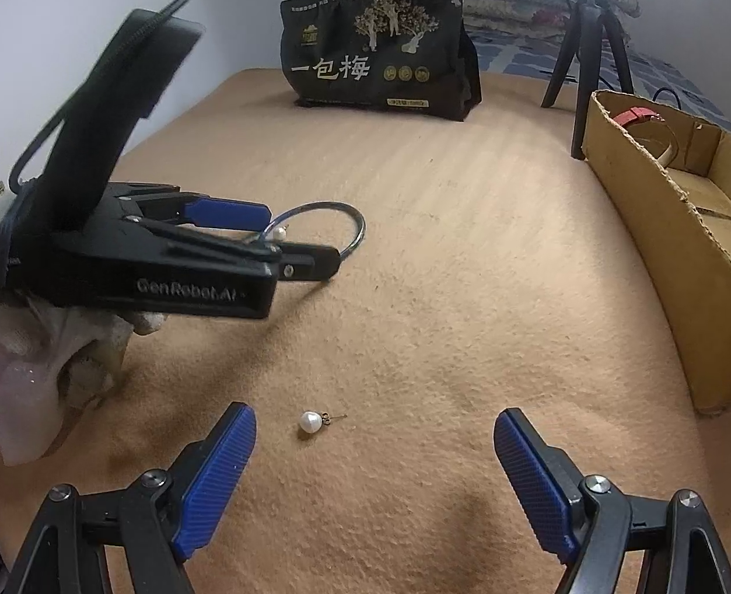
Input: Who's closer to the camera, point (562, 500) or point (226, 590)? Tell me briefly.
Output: From the camera's viewpoint, the closer of point (562, 500) and point (226, 590) is point (562, 500).
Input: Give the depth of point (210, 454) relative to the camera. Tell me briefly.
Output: Along the camera's viewing axis, point (210, 454) is 82 mm out.
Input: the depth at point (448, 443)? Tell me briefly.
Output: The camera is separated from point (448, 443) by 129 mm.
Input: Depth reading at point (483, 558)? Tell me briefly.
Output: In camera coordinates, point (483, 558) has a depth of 97 mm.
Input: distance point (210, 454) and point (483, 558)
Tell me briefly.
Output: A straight line from point (210, 454) to point (483, 558) would be 99 mm long.
